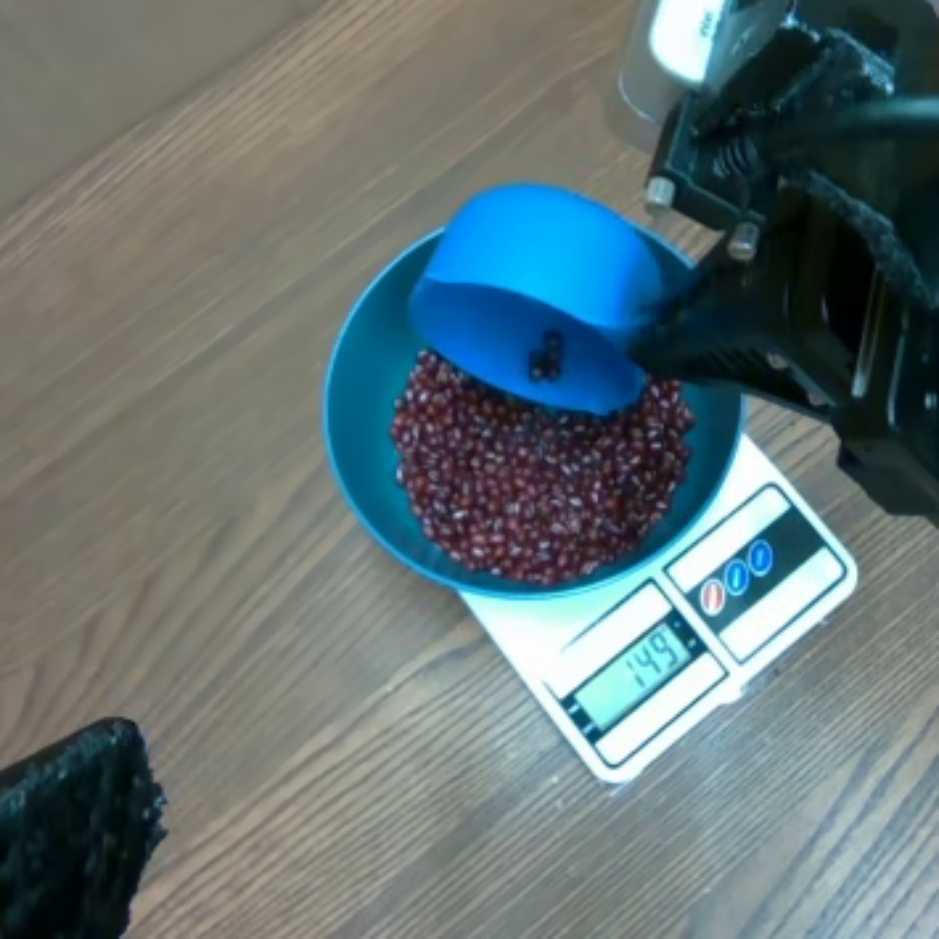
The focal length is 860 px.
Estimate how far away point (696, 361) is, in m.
0.250
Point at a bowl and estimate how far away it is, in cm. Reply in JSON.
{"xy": [355, 424], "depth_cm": 36.1}
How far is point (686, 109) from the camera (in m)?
0.148
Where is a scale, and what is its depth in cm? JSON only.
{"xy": [789, 614], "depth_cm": 39.1}
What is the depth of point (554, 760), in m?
0.392
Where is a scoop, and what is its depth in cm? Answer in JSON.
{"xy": [532, 292], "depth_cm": 26.0}
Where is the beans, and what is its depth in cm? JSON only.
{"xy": [522, 485], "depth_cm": 37.9}
